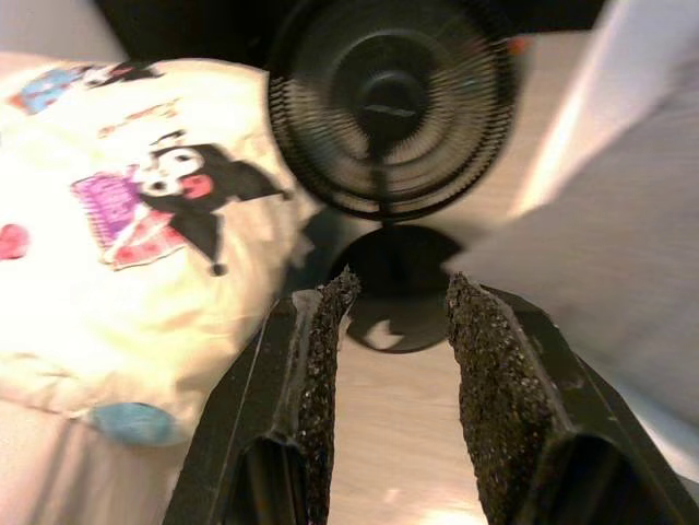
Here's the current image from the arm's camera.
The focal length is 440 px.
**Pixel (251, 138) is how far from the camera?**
64.5 cm

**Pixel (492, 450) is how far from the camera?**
7.9 cm

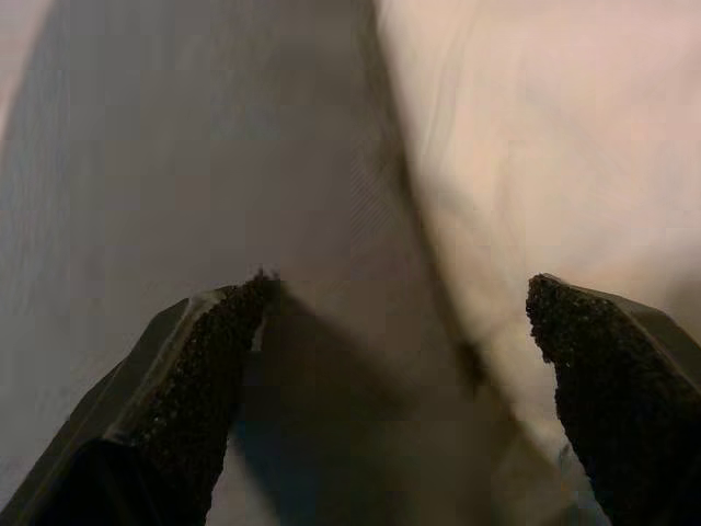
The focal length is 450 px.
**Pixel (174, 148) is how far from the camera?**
12.8 cm

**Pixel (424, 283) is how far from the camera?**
12.7 cm

